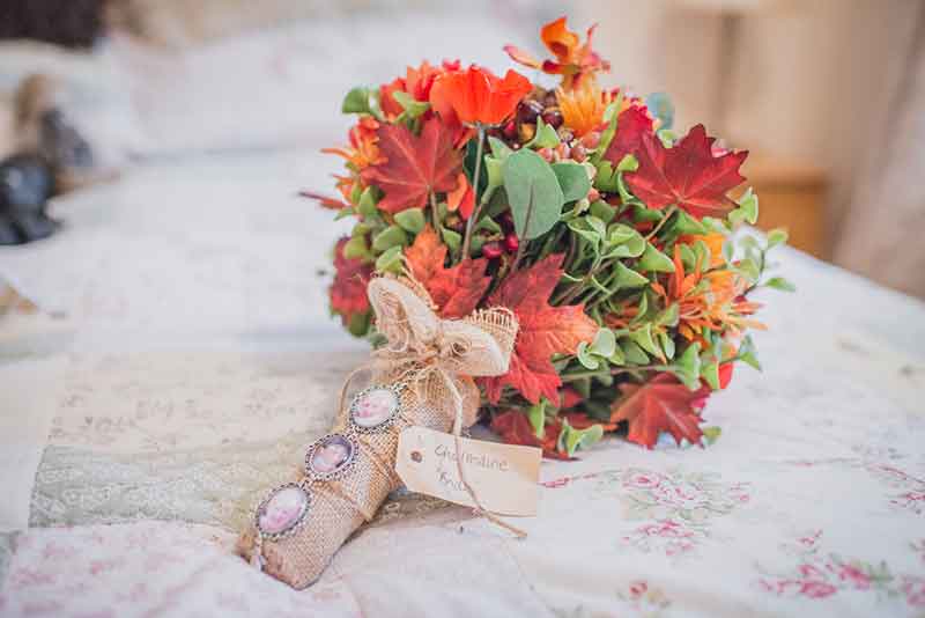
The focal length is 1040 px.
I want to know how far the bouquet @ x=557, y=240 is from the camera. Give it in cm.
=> Somewhere near 55.2 cm.
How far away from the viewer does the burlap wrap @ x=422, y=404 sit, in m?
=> 0.527 m or so.
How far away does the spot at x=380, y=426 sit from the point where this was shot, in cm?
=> Somewhere near 51.2 cm.
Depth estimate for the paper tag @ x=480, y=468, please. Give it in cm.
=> Roughly 51.2 cm.
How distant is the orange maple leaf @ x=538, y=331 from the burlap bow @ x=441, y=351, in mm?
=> Somewhere around 51 mm.
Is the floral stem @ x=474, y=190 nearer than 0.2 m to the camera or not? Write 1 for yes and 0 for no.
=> 0
